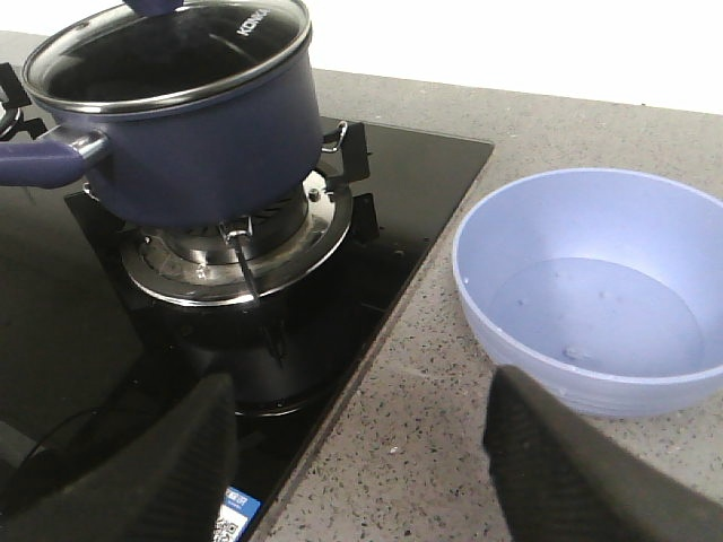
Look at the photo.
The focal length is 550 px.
Q: Is the spot at [660, 237] farther from the camera than the spot at [342, 140], or is it the other way around?
[1] the spot at [660, 237] [2] the spot at [342, 140]
A: 2
Q: Is the spot at [486, 290] or the spot at [513, 160] the nearer one?
[1] the spot at [513, 160] [2] the spot at [486, 290]
A: 2
Q: Please tell me the depth of the spot at [35, 229] as seen from the camera.
[1] 0.85 m [2] 0.14 m [3] 0.25 m [4] 0.46 m
A: 4
Q: Report the depth value at the spot at [417, 129].
[1] 0.11 m [2] 0.24 m [3] 0.51 m [4] 0.05 m
A: 3
Q: i need the depth for the spot at [608, 150]
[1] 0.45 m [2] 0.64 m
A: 1
Q: From the spot at [486, 290], how far is the spot at [608, 150]?
[1] 0.10 m [2] 0.20 m
A: 2
